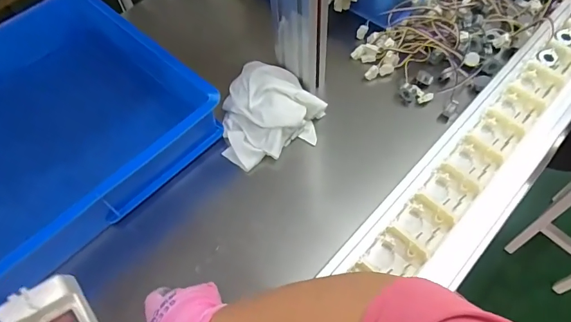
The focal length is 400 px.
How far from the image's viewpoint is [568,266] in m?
1.25

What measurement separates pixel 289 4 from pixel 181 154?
0.883 feet

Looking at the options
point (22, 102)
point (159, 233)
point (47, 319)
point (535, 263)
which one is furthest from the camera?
point (535, 263)

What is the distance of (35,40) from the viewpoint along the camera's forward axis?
27.96 inches

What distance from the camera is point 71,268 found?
55.1cm

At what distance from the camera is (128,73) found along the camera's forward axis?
0.78m

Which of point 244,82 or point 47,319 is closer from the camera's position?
point 47,319

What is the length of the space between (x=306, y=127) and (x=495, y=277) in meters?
1.02

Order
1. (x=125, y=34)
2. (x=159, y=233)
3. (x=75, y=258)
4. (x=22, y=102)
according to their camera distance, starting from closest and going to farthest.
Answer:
(x=75, y=258)
(x=159, y=233)
(x=125, y=34)
(x=22, y=102)

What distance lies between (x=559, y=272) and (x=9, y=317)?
146.1 cm

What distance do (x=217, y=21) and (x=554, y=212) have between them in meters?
1.03

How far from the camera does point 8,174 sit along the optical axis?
83.2cm

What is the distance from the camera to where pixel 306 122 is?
2.107 ft

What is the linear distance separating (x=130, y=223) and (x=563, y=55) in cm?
64.0

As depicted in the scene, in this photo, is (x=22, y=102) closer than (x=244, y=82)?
No

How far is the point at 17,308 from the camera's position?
0.31 m

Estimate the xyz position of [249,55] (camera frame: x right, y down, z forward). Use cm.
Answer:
(-7.6, -22.4, 85.0)

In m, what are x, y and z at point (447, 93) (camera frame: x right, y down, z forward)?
(0.270, -0.113, 0.667)

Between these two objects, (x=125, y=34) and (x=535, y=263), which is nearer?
(x=125, y=34)

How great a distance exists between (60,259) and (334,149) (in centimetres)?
52.1

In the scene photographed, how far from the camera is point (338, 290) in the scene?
0.34 meters

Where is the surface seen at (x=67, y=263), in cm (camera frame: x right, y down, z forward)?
(-29.7, 13.9, 54.6)

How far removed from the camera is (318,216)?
910 millimetres
